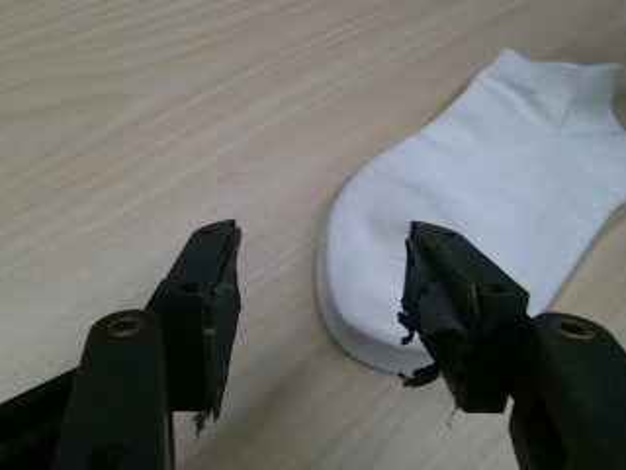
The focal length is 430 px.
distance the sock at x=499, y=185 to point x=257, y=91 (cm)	11.5
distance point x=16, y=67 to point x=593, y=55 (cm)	31.1
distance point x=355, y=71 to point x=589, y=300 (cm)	14.4
